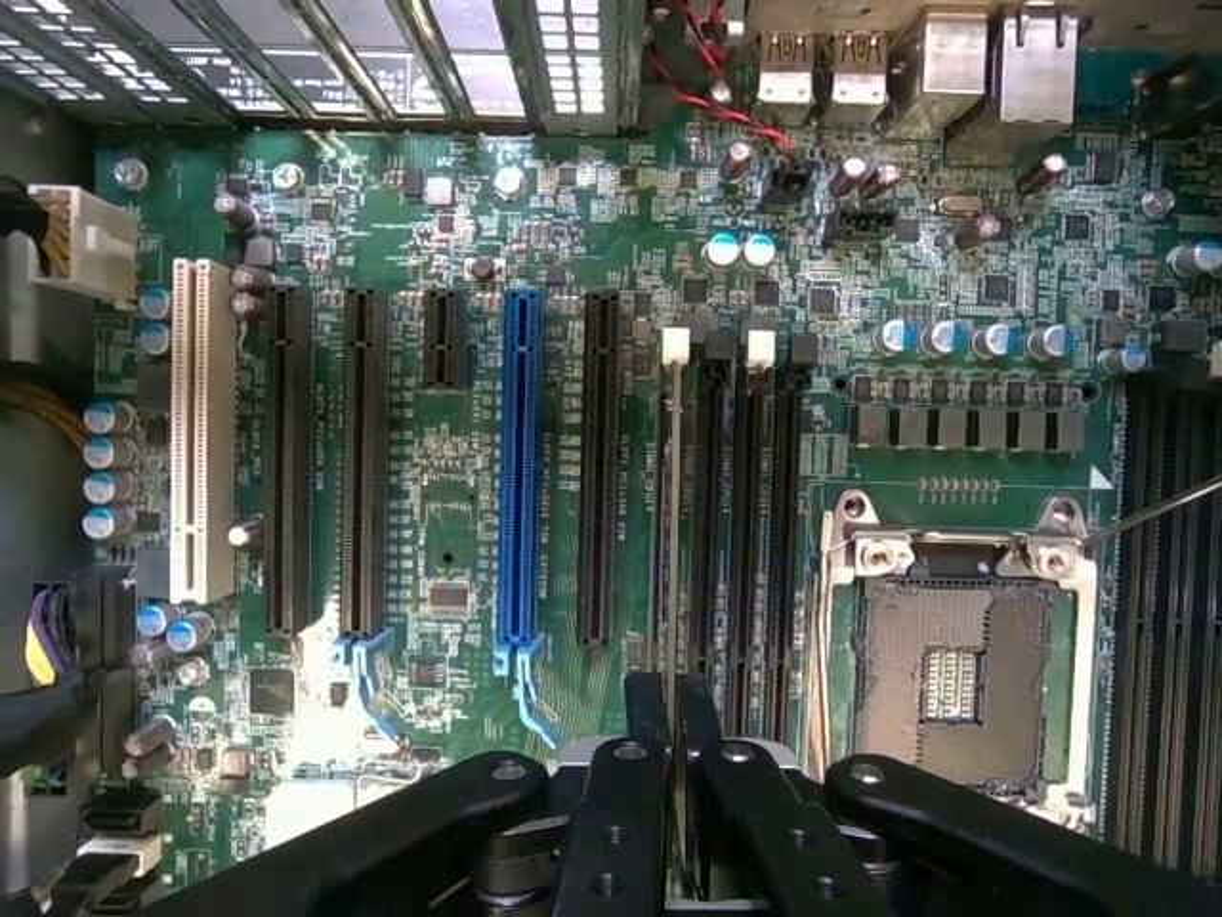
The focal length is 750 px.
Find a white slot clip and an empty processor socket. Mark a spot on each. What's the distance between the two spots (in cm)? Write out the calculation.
White slot clip: at (674, 346), depth ≈ 18.0 cm
Empty processor socket: at (949, 669), depth ≈ 19.9 cm
Gap in the image plane ≈ 11.2 cm
Depth gap = 19.9 - 18.0 = 1.9 cm
Straight-line distance = sqrt(gap in the image plane^2 + depth gap^2) = sqrt(11.2^2 + 1.9^2) = 11.4 cm
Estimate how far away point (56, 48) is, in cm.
15.9
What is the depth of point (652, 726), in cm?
12.1
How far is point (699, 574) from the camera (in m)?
0.198
